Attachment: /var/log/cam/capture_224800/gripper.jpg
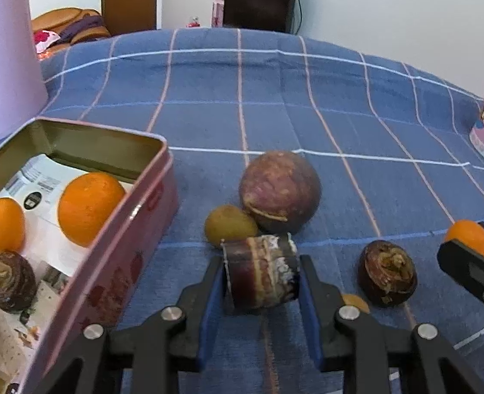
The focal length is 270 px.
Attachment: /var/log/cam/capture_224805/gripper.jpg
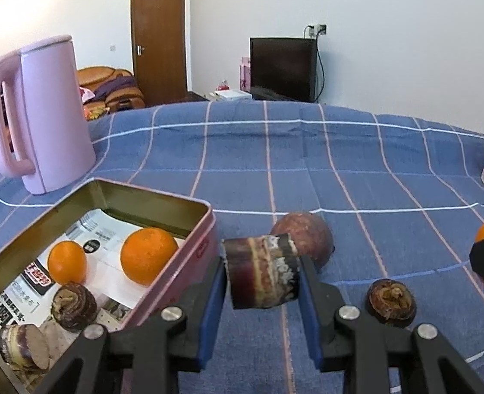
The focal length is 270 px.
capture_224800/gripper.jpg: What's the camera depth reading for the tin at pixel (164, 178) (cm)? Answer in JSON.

{"answer_cm": 14.0}

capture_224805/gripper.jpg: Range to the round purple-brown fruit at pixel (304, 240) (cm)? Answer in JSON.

{"answer_cm": 17.2}

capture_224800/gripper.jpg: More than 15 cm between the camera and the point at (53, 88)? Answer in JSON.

{"answer": true}

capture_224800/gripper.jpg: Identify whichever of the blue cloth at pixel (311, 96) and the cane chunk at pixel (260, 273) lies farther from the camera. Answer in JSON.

{"answer": "blue cloth"}

